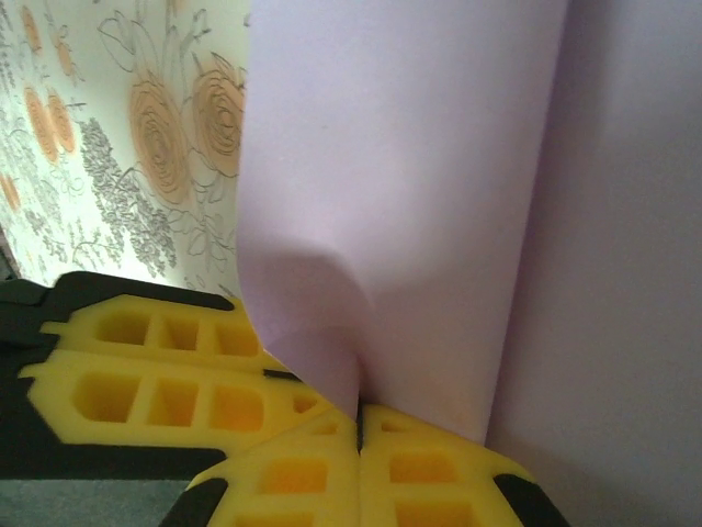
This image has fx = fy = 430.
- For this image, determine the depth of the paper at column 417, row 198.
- 5.9 centimetres
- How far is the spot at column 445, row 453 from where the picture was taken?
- 7.0 centimetres
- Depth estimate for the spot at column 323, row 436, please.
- 7.5 centimetres
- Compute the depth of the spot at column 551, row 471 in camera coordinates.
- 7.3 centimetres
